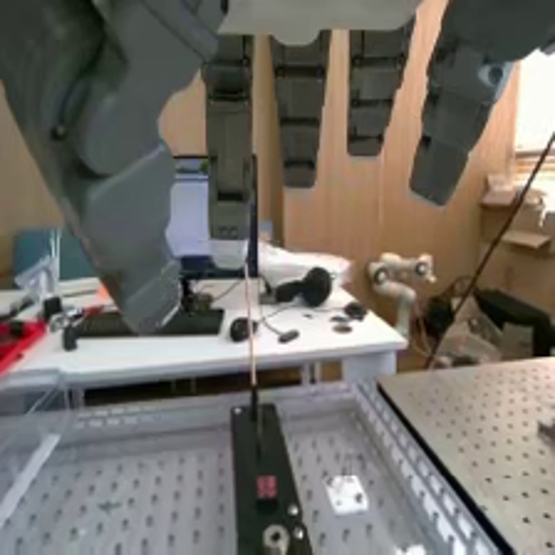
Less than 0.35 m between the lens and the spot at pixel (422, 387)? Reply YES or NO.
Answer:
NO
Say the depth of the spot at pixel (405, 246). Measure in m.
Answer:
3.19
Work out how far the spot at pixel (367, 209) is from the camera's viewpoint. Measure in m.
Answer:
2.93
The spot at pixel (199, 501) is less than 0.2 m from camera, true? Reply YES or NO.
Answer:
NO
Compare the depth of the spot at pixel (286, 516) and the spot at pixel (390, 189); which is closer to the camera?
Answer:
spot at pixel (286, 516)
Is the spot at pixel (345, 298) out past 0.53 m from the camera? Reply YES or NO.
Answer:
YES
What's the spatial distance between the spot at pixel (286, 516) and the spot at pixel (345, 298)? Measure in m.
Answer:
0.98
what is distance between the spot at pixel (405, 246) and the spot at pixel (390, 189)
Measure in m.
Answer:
0.44
